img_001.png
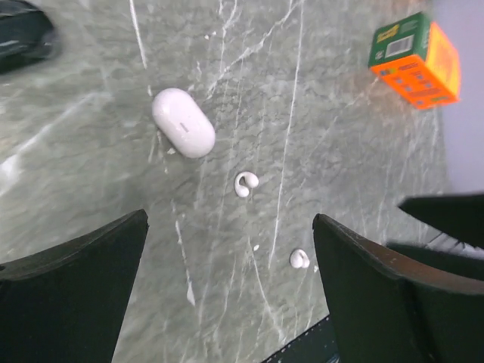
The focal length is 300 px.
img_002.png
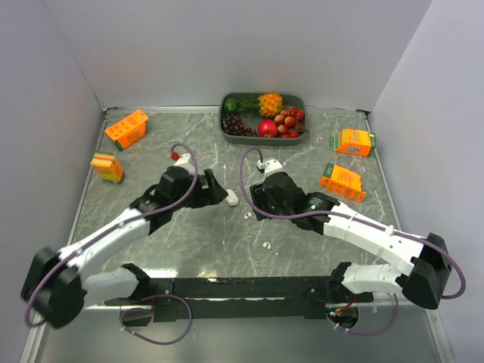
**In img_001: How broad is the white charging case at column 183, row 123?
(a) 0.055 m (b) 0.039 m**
(b) 0.039 m

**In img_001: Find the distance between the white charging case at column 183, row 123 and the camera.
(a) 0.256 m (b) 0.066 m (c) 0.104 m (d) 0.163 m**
(a) 0.256 m

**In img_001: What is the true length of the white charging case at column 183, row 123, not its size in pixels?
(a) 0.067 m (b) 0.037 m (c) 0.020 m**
(a) 0.067 m

